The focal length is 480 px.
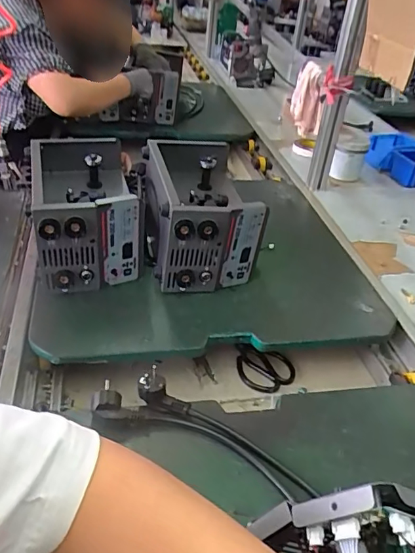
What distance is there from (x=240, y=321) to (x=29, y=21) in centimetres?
90.1

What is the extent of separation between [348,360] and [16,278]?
0.589 meters

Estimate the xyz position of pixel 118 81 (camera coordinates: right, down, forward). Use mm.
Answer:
(-226, -494, 1228)

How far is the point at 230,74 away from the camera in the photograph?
1.963 meters

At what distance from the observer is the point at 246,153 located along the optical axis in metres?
1.485

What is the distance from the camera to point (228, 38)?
80.14 inches

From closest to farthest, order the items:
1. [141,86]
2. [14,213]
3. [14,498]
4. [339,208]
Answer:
[14,498], [14,213], [339,208], [141,86]

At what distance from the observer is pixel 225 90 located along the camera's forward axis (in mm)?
1845

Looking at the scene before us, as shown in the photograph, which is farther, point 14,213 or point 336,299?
point 14,213

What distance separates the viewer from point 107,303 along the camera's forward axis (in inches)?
31.12

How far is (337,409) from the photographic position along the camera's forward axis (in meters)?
0.651

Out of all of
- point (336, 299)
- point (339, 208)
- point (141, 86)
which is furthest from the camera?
point (141, 86)

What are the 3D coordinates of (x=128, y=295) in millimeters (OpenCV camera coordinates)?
(-131, 31, 800)

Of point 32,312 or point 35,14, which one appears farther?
point 35,14

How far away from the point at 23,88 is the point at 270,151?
2.277ft

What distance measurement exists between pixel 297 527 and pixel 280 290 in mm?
572

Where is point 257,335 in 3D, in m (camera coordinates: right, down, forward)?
(0.078, 0.092, 0.751)

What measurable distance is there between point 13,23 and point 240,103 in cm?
87.8

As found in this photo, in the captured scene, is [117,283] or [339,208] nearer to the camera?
[117,283]

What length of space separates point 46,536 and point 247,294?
0.597 metres

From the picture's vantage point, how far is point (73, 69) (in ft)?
4.293

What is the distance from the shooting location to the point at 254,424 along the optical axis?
0.617 meters

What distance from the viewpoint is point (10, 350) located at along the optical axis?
0.693 m
